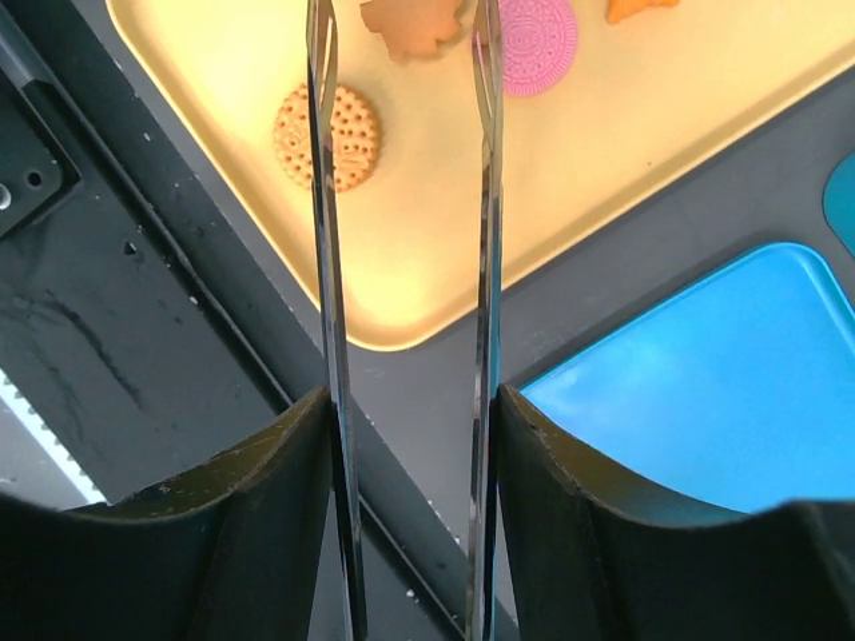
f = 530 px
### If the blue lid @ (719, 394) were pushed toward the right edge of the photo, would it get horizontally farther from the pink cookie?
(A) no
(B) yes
B

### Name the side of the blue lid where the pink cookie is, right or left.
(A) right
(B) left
B

